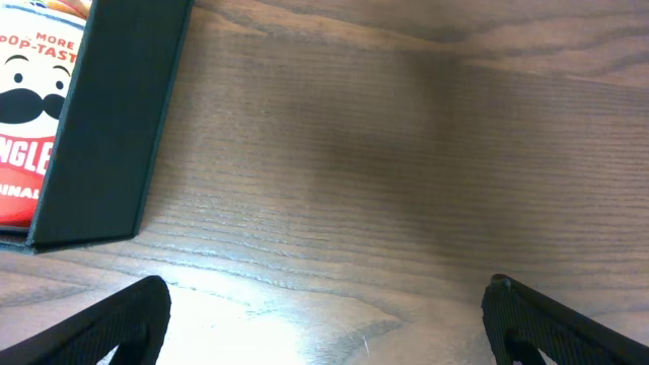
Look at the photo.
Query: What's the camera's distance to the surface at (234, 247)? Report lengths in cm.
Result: Estimated at 21.1 cm.
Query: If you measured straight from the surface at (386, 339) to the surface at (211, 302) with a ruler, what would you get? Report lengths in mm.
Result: Looks like 114 mm.
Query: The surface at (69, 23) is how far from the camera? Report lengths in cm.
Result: It's roughly 15.1 cm from the lens.
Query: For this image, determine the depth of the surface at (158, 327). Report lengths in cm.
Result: It's 9.1 cm away.
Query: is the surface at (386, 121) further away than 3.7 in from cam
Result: Yep
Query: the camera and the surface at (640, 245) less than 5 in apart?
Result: Nope
